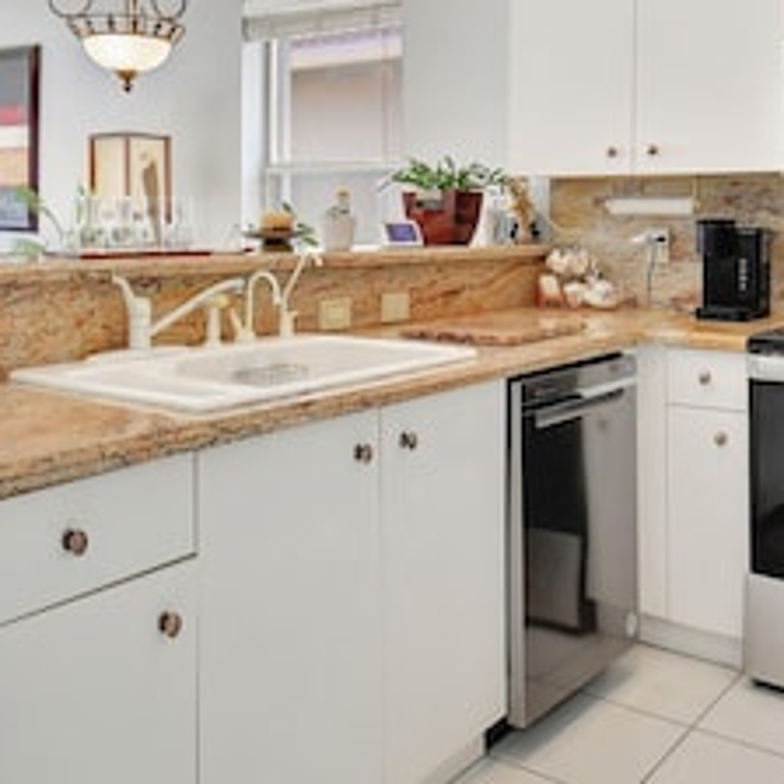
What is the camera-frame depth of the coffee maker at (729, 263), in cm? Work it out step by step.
Edge pixels: (733, 218), (733, 322)
Real span across the line of sight: about 30.8 cm
Span in pixels = 322 - 218 = 104 px
Focal length: about 1030 px
Distance from the camera = focal length * real span / span in pixels = 1030 * 30.8 / 104 = 305.0 cm
